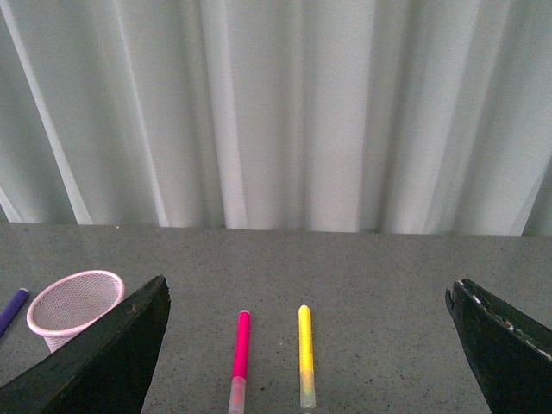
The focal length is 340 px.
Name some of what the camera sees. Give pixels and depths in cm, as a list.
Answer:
- pink pen [241, 358]: 38.8 cm

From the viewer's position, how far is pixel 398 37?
19.67 inches

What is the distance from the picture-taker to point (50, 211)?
2.273ft

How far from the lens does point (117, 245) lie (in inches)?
24.15

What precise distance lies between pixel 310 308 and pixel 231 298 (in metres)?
0.114

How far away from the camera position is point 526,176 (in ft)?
1.850

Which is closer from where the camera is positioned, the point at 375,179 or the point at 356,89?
the point at 356,89

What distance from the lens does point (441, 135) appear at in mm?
541

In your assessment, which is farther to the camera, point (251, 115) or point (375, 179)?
point (375, 179)

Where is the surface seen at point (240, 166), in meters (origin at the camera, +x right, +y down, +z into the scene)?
(-0.061, -0.077, 0.586)

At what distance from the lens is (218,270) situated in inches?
21.63

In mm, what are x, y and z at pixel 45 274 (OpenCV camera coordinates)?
(-371, 102, 547)

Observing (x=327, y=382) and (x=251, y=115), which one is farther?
(x=251, y=115)

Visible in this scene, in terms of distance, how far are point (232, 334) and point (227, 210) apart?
27.3 centimetres

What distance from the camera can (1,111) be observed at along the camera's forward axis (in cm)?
57.7

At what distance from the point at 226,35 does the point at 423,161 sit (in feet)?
1.204

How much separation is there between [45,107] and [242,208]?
1.165 feet

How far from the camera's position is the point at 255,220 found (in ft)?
2.151
